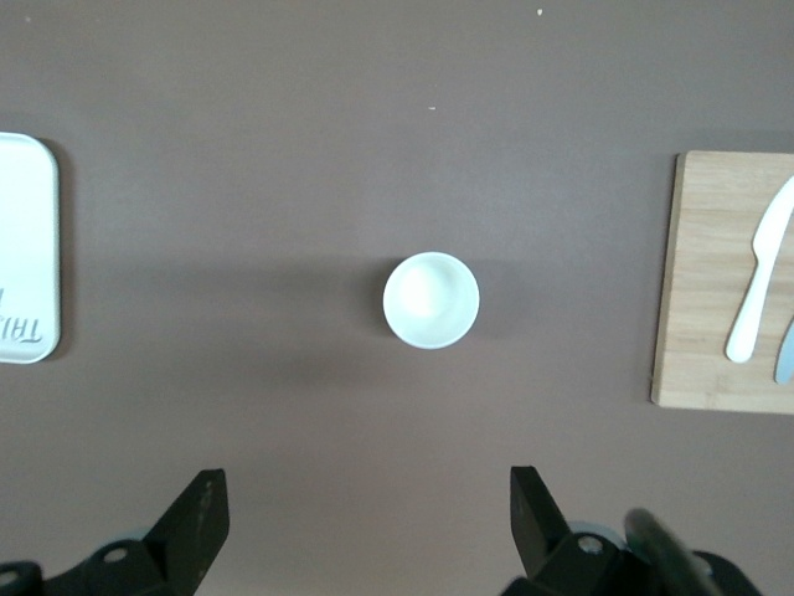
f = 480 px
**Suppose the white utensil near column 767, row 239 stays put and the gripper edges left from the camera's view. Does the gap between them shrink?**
No.

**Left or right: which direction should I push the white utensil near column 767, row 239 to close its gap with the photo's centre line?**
Left.

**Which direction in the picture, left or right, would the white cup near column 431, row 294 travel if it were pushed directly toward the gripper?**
Left.

